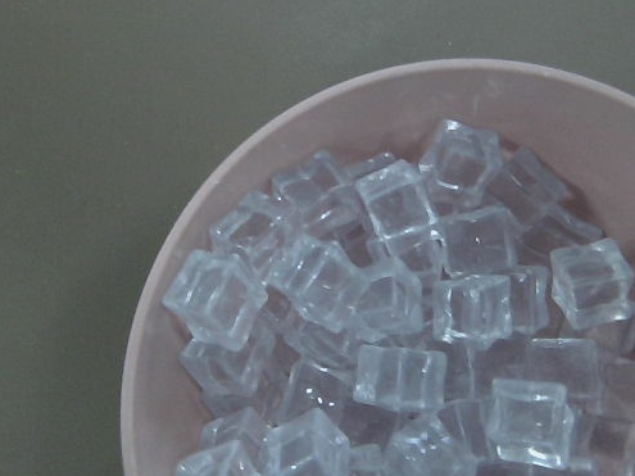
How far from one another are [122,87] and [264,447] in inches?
7.91

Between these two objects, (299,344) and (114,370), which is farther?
(114,370)

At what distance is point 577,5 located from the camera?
11.81 inches

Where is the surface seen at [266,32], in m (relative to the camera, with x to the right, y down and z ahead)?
(-0.027, -0.106, 0.308)

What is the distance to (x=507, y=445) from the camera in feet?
0.632

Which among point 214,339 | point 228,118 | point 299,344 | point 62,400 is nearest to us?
point 214,339

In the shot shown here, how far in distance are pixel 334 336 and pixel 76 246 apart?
14.6cm

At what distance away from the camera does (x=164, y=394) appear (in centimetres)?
18.4

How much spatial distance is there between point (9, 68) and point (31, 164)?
0.057 meters

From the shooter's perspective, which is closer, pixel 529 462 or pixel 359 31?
pixel 529 462

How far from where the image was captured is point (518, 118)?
0.205 meters

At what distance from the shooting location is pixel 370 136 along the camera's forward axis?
21.1 centimetres

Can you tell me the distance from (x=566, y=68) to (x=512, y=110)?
112mm

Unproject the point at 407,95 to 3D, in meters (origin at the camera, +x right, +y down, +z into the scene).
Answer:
(0.030, -0.047, 0.198)

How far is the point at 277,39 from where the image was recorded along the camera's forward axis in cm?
30.6

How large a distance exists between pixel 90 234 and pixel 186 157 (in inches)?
2.29

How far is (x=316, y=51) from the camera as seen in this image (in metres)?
0.303

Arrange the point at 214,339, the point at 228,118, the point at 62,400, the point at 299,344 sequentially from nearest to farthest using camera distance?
the point at 214,339, the point at 299,344, the point at 62,400, the point at 228,118

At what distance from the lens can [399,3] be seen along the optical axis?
30.7 cm

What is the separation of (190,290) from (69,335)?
4.77 inches

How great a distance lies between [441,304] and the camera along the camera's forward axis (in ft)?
0.680

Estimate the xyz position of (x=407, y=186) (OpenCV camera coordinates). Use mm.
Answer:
(31, -18, 204)

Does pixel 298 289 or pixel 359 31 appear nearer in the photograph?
pixel 298 289
